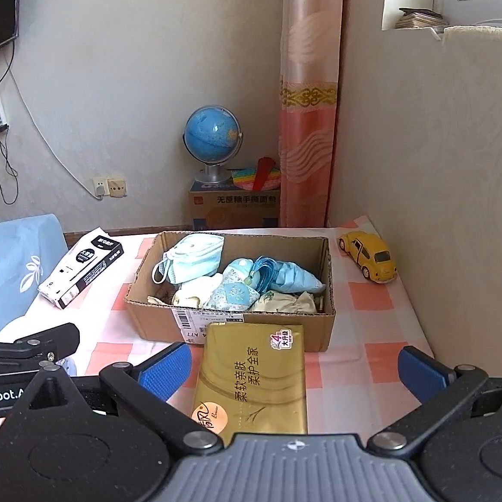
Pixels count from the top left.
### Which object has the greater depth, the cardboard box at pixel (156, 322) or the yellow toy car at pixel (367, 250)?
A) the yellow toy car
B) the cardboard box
A

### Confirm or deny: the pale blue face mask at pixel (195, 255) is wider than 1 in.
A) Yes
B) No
A

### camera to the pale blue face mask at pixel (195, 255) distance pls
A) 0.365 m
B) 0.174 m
A

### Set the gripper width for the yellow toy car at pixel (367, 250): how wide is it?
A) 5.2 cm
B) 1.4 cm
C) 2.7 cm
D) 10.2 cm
A

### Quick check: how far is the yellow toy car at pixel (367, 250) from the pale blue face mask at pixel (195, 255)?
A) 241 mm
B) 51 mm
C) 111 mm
A

